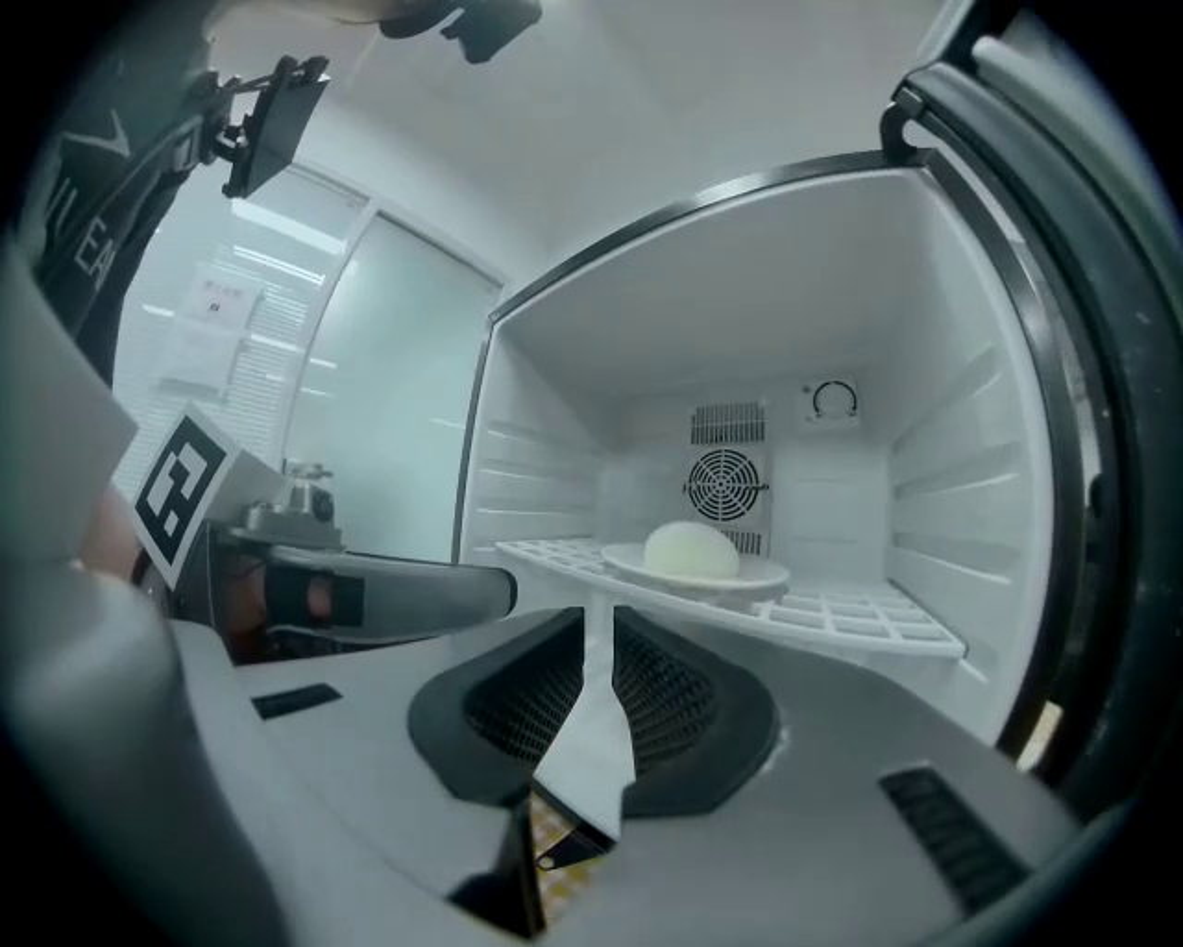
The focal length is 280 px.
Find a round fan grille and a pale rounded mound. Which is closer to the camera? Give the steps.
Round fan grille: pixel (723, 487), depth ≈ 29.5 cm
Pale rounded mound: pixel (692, 546), depth ≈ 19.3 cm
Comparison: 19.3 < 29.5
Answer: pale rounded mound
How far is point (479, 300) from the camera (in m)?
1.469
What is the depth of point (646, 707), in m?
0.078
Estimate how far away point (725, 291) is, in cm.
18.4
